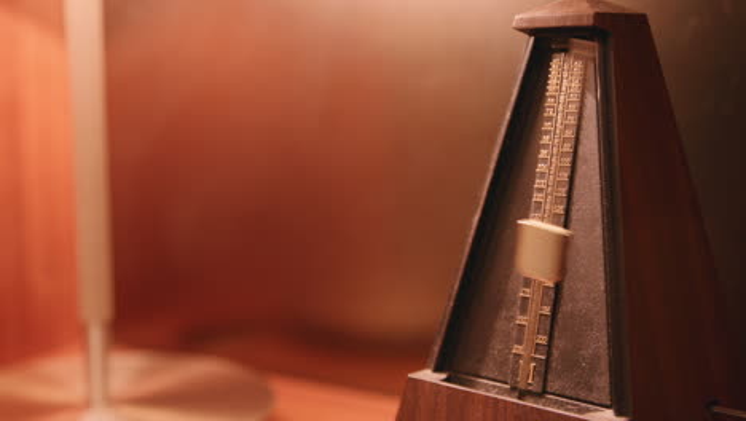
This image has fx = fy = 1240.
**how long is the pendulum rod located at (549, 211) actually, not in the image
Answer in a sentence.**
A ruler laid along the pendulum rod located at (549, 211) would read about 14.5 cm.

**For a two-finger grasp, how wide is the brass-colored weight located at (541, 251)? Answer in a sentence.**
The width of the brass-colored weight located at (541, 251) is 2.1 cm.

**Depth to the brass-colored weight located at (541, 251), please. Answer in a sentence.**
The camera's distance to the brass-colored weight located at (541, 251) comes out to 50.5 cm.

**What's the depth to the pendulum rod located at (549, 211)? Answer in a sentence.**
The camera sees the pendulum rod located at (549, 211) at a depth of 52.3 cm.

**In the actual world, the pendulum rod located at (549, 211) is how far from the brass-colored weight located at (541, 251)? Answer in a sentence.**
The pendulum rod located at (549, 211) and the brass-colored weight located at (541, 251) sit about 2.5 cm from each other.

